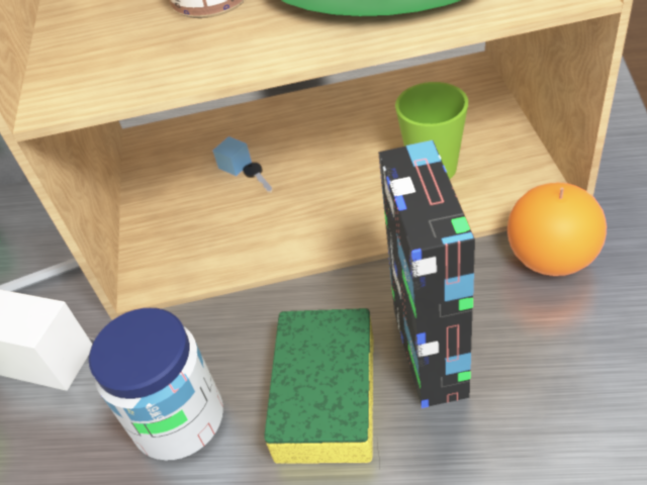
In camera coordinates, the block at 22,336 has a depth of 0.551 m.
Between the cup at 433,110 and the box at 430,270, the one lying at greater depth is the cup.
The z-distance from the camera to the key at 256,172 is 0.728 m.
